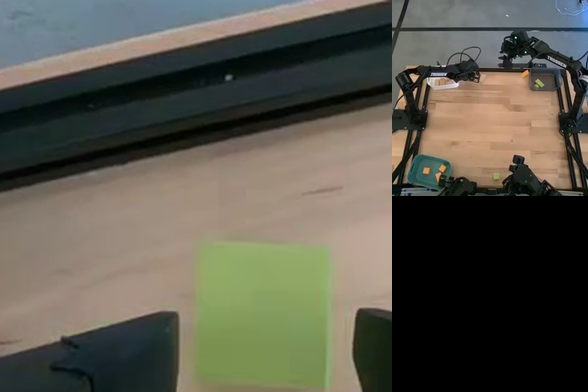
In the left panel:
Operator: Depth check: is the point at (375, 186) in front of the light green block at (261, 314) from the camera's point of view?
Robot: no
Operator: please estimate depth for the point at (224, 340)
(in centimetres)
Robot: approximately 11.7 cm
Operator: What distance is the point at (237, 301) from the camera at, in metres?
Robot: approximately 0.117 m
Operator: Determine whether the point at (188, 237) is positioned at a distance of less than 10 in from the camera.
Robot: yes
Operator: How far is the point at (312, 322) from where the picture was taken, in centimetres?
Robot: approximately 11.4 cm
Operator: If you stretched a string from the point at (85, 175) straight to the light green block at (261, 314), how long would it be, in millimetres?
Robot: approximately 65 mm
